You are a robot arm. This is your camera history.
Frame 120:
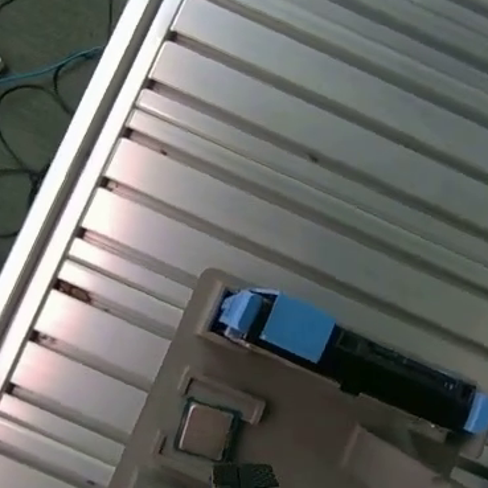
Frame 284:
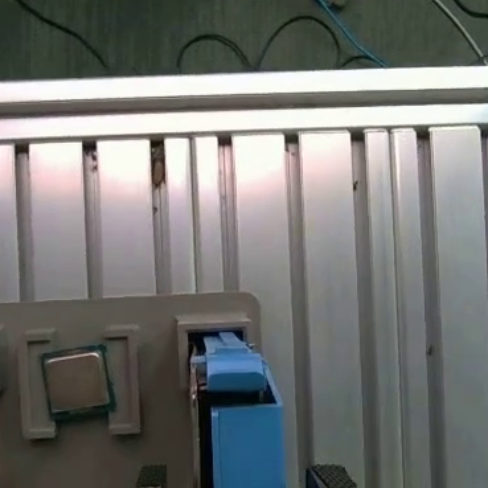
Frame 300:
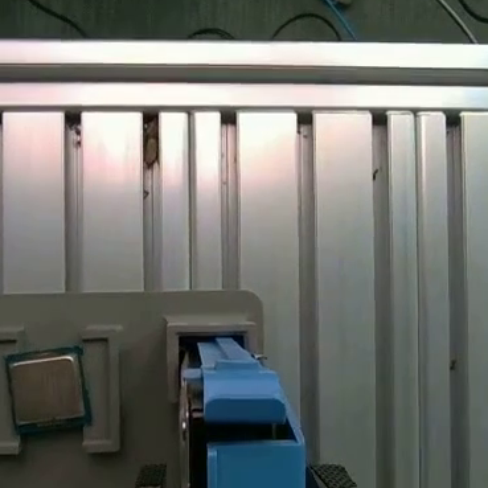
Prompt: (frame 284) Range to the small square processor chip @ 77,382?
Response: It's roughly 28.7 cm from the lens.

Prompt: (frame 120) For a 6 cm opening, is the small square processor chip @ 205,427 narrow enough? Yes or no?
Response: Yes.

